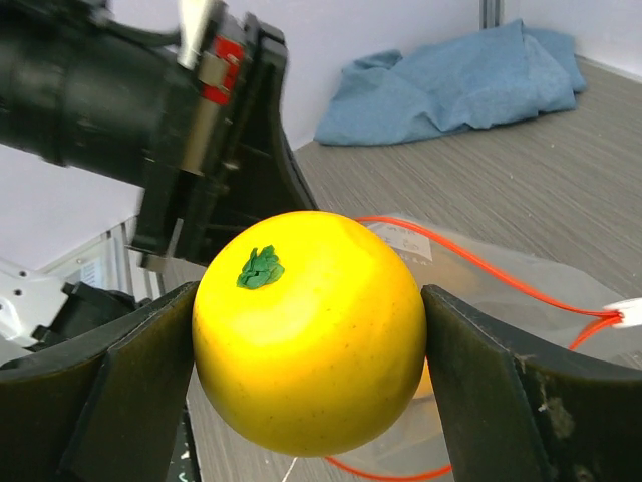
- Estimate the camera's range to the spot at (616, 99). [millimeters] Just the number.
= 513
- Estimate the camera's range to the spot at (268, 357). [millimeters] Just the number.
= 101
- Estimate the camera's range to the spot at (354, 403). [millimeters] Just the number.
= 103
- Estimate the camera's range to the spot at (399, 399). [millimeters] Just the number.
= 111
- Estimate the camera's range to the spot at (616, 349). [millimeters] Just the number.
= 339
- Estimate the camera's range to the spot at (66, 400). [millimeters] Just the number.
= 69
